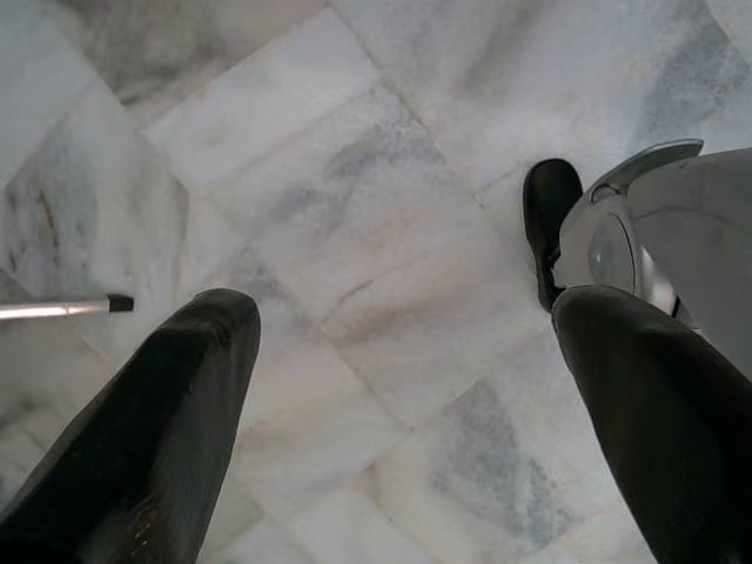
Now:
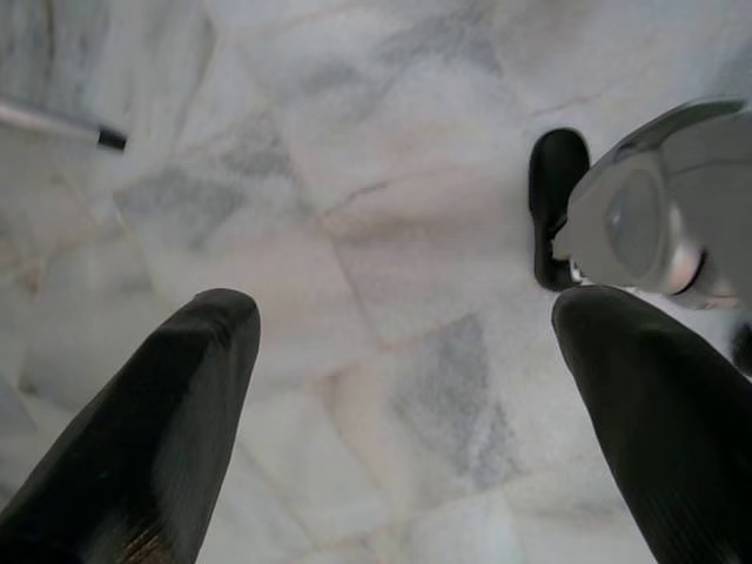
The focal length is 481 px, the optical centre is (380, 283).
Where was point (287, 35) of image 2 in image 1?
[248, 177]
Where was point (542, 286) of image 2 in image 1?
[539, 339]
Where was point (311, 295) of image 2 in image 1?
[329, 398]
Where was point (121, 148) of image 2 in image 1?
[131, 310]
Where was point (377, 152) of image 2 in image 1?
[353, 256]
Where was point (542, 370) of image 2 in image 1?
[564, 418]
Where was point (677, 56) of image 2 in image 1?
[599, 104]
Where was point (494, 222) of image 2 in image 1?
[477, 292]
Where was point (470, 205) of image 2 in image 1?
[451, 282]
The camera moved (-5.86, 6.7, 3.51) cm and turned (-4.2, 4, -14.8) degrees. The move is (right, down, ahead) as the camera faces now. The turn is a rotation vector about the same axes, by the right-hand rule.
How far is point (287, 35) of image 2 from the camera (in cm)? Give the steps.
Match in image 1: (248, 177)
Lens distortion: small
Without the rotation = (248, 177) rotated by (4.2, -4, 14.8) degrees = (246, 101)
Shift in y = 101 − 35 = 66 px
Pixels from centre = 101 − 283 = -182 px
Depth = (focal length × move down − pixels from centre × move ahead) / shift = (481 × 6.7 − (-182) × 3.51) / 66 = (3222.7 − (-638.82)) / 66 = 3861.52 / 66 = 58.5 cm
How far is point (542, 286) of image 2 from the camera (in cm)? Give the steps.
Match in image 1: (539, 339)
Lens distortion: small
Without the rotation = (539, 339) rotated by (4.2, -4, 14.8) degrees = (487, 337)
Shift in x = 487 − 542 = -55 px
Pixels from centre = 487 − 380 = 107 px
Depth = (focal length × move right − pixels from centre × move ahead) / shift = (481 × (-5.86) − 107 × 3.51) / (-55) = (-2818.66 − 375.57) / (-55) = -3194.23 / (-55) = 58.1 cm
